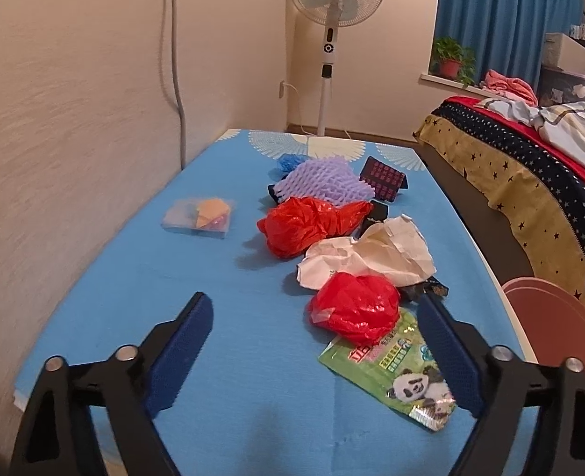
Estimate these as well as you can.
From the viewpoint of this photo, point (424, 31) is 45.6 inches away.
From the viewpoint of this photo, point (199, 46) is 16.3 inches away.
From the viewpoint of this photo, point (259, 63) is 31.8 inches away.
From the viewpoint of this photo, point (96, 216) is 10.9 inches away.
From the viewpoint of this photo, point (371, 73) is 53.7 inches away.
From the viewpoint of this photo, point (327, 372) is 8.3 inches away.
